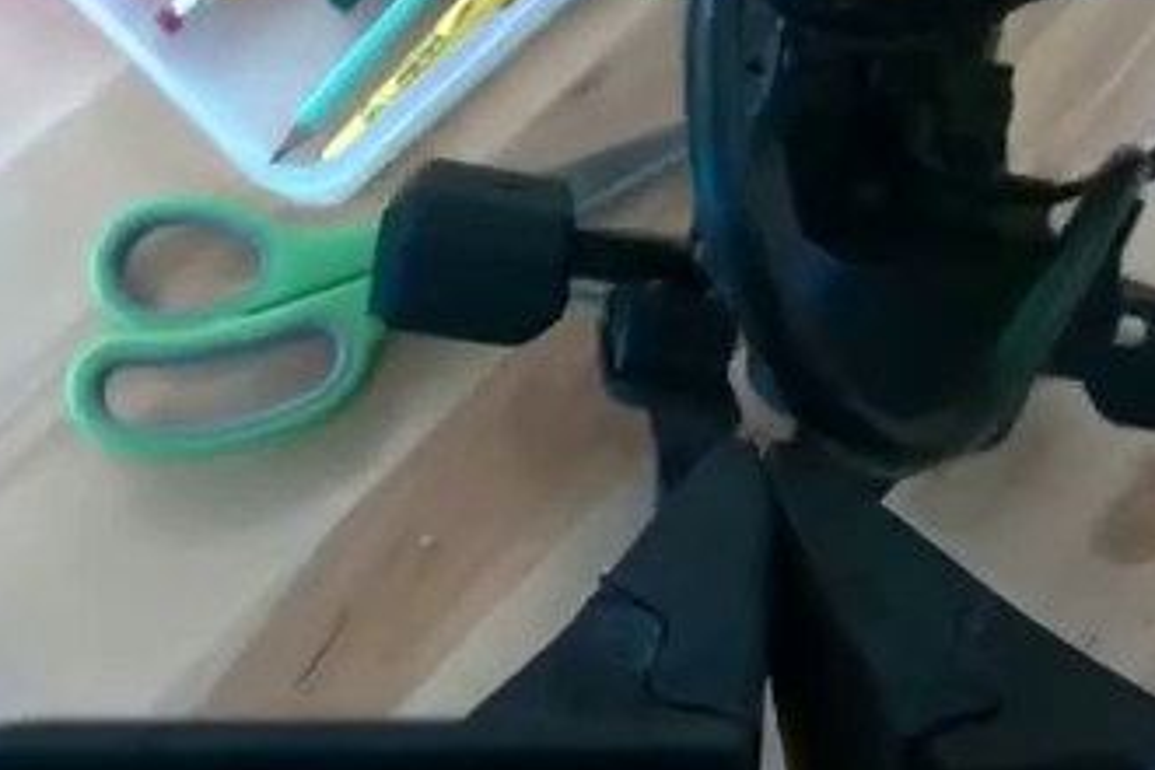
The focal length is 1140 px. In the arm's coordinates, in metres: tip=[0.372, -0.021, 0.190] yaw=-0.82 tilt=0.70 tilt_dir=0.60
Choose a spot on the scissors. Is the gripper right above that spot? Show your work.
Scissors: at (299, 299)
Where the gripper would land: (620, 634)
Gap right in the picture ≈ -0.084 m
Gap up in the picture ≈ 0.081 m
Picture right, in the arm's axes = (cos(yaw), sin(yaw)) = (cos(-0.82), sin(-0.82)) = (0.682, -0.731)
Picture up, in the arm's axes = (-sin(yaw), cos(yaw)) = (0.731, 0.682)
Move = gap right * picture right + gap up * picture up = -0.084 * (0.682, -0.731) + 0.081 * (0.731, 0.682) = (0.002, 0.117) m
Goal = tip + move = (0.372, -0.021) + (0.002, 0.117) = (0.374, 0.096) m
Length of the move = sqrt(0.002^2 + 0.117^2) = 0.117 m
Lined up (within 0.02 m)? 0.117 >= 0.02, so no
